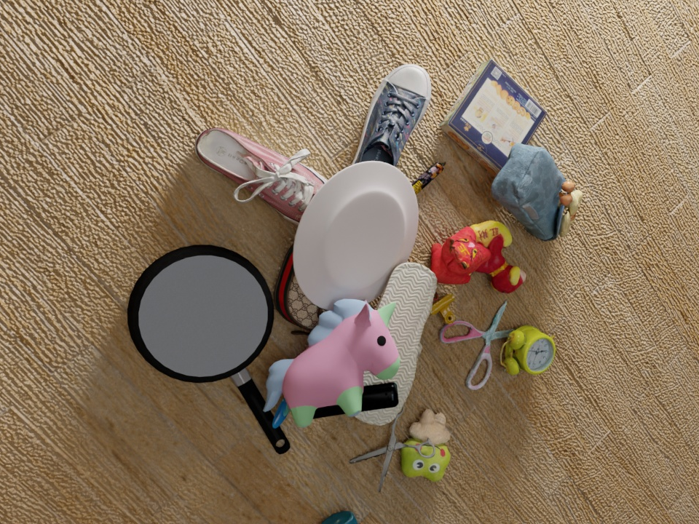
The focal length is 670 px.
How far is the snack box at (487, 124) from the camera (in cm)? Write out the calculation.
Opposite edges: (518, 84), (463, 149)
Real span parallel to the image plane ~ 14.7 cm
Span in pixels = sqrt((518 - 463)**2 + (149 - 84)**2) = 85 px
Distance = focal length * real span / span in pixels = 670 * 14.7 / 85 = 115.9 cm
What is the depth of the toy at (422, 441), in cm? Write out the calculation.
Opposite edges: (428, 409), (429, 480)
Real span parallel to the image plane ~ 12.2 cm
Span in pixels = sqrt((429 - 428)**2 + (480 - 409)**2) = 71 px
Distance = focal length * real span / span in pixels = 670 * 12.2 / 71 = 115.1 cm
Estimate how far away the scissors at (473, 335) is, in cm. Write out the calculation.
Opposite edges: (439, 333), (506, 307)
Real span parallel to the image plane ~ 12.9 cm
Span in pixels = sqrt((506 - 439)**2 + (333 - 307)**2) = 72 px
Distance = focal length * real span / span in pixels = 670 * 12.9 / 72 = 120.0 cm
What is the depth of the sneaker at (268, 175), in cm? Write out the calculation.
Opposite edges: (196, 138), (323, 185)
Real span parallel to the image plane ~ 19.9 cm
Span in pixels = sqrt((323 - 196)**2 + (185 - 138)**2) = 135 px
Distance = focal length * real span / span in pixels = 670 * 19.9 / 135 = 98.8 cm
